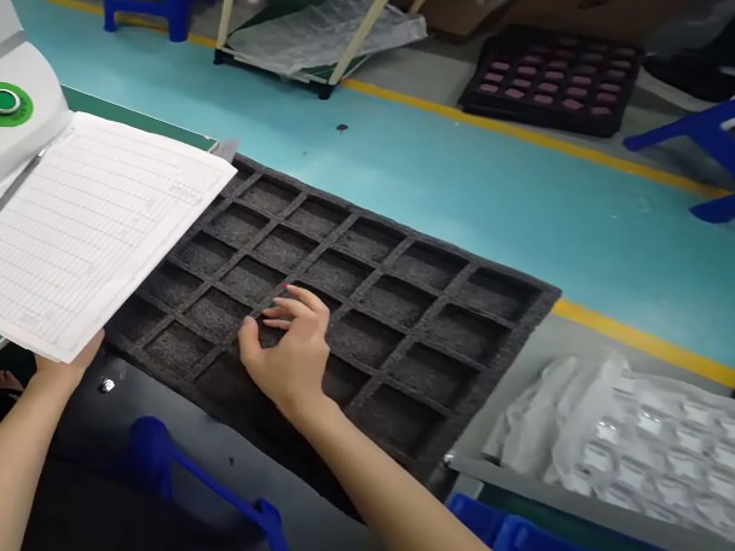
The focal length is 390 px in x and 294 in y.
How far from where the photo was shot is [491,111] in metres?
1.47

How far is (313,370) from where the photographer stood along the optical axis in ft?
1.29

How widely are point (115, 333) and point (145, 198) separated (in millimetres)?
209

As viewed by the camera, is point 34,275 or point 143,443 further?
point 143,443

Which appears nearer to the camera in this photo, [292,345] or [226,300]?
[292,345]

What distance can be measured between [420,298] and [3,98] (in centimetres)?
53.1

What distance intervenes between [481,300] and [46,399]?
48.1 cm

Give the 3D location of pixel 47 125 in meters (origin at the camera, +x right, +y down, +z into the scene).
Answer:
(-0.280, -0.202, 0.291)

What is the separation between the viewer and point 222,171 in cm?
37.1

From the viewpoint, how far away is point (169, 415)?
0.88m

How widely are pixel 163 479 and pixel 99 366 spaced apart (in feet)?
1.21

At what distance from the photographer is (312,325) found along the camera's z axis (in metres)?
0.38

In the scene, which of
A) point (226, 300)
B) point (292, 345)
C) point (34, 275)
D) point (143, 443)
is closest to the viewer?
point (34, 275)

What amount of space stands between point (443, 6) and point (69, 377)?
1664 millimetres

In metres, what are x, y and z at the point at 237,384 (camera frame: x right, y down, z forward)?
(-0.117, 0.156, 0.428)

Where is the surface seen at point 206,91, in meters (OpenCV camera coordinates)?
(-0.410, -0.773, 1.150)

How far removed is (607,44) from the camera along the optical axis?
1.49 meters

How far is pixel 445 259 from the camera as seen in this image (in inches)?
22.90

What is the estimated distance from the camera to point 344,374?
488 mm

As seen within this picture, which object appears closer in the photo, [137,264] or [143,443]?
[137,264]

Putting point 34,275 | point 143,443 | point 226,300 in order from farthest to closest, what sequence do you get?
point 143,443 > point 226,300 > point 34,275

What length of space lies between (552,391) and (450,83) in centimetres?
111.0

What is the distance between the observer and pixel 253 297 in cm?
46.7
